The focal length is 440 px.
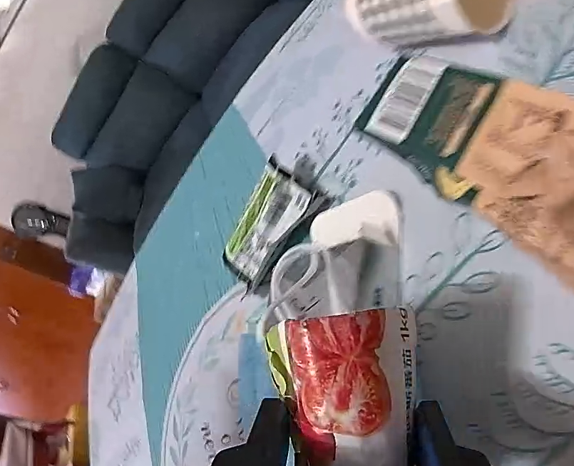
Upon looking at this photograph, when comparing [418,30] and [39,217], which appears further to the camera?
[39,217]

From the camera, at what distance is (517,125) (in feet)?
0.30

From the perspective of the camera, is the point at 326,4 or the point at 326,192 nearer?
the point at 326,192

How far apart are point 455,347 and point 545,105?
0.250 ft

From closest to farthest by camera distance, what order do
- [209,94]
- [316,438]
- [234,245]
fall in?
1. [316,438]
2. [234,245]
3. [209,94]

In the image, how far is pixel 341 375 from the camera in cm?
9.3

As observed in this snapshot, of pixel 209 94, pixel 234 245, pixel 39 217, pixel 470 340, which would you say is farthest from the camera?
pixel 39 217

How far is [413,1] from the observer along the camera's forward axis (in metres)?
0.17

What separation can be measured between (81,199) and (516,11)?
1692 millimetres

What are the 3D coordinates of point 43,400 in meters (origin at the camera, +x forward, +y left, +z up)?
(2.288, 1.567, -0.958)

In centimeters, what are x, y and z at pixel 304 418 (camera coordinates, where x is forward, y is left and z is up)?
(9.8, -0.3, -4.4)

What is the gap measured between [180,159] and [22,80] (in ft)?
3.31

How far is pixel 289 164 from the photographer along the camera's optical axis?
0.26m

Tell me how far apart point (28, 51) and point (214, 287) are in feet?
6.69

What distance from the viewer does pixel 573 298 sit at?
99 mm

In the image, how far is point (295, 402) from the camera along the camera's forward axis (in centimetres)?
10.2

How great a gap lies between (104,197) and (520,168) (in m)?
1.73

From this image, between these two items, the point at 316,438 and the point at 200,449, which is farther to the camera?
the point at 200,449

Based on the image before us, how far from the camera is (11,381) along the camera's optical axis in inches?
85.58

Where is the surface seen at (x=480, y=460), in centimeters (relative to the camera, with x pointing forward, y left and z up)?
(7.7, -4.1, -4.8)

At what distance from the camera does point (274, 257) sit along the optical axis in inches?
8.87

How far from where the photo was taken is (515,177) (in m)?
0.09

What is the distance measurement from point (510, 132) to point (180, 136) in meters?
1.72
